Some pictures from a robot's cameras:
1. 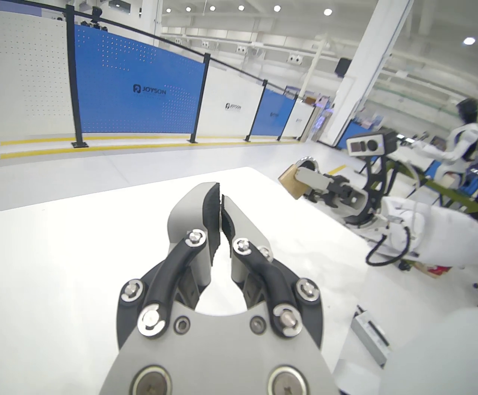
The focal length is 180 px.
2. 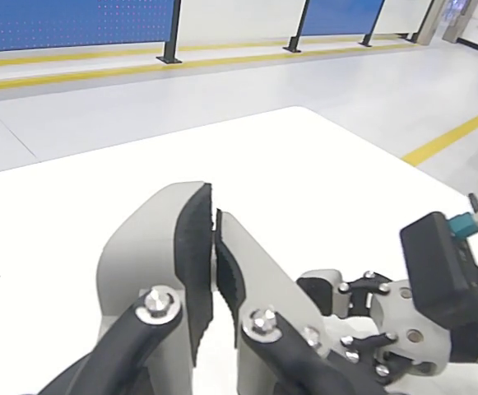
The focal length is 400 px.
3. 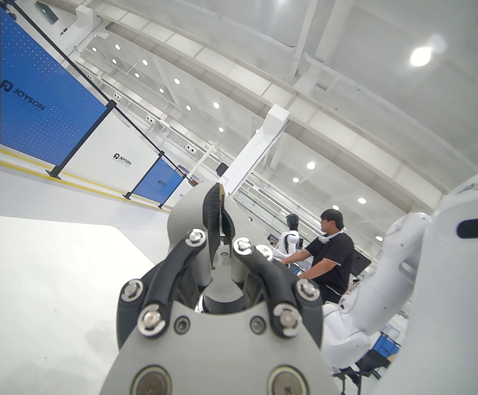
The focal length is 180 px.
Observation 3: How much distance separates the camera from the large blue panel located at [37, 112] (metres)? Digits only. 1.51
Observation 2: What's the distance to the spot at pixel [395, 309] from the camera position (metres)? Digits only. 0.31
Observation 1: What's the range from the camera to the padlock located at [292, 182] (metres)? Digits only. 0.28
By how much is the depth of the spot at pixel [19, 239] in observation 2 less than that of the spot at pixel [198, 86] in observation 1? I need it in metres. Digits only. 1.90
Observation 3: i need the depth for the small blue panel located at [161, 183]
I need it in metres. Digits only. 4.07
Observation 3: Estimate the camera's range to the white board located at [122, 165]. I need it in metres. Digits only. 2.85
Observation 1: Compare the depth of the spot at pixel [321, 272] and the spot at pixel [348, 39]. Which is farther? spot at pixel [348, 39]
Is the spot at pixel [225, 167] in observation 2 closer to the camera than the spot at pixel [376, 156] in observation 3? Yes
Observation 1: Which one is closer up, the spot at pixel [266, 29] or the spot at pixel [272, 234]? spot at pixel [272, 234]
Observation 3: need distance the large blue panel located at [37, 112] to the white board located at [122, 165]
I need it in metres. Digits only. 1.36
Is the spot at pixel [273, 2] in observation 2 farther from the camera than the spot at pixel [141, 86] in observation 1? Yes
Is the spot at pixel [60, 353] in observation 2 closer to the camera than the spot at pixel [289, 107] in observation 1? Yes
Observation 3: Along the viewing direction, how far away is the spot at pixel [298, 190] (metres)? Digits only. 6.10
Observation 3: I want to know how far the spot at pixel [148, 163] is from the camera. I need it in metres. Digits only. 3.33
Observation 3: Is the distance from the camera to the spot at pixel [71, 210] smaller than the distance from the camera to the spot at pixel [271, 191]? Yes
